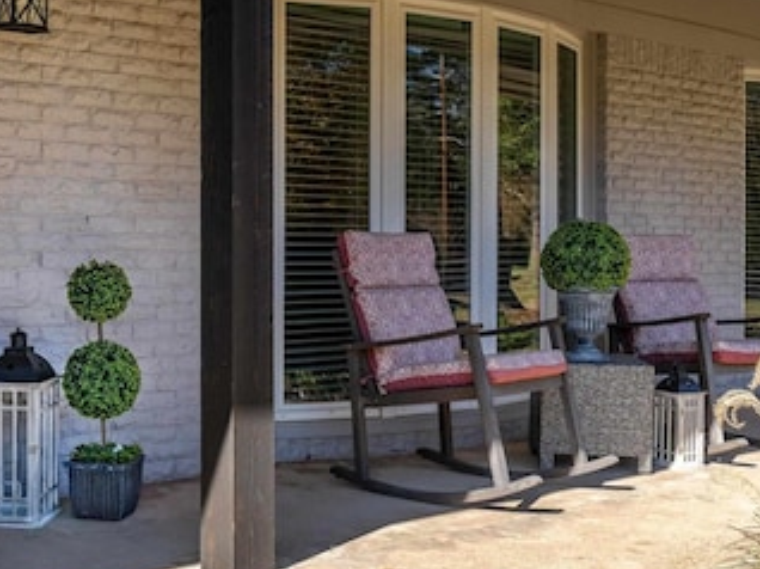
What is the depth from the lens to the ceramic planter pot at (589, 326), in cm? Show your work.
Edges: (584, 290), (584, 362)
True size across the line of sight ~ 31.3 cm
Apparent size = 362 - 290 = 72 px
Focal length ~ 1130 px
Depth = focal length * true size / apparent size = 1130 * 31.3 / 72 = 491.2 cm
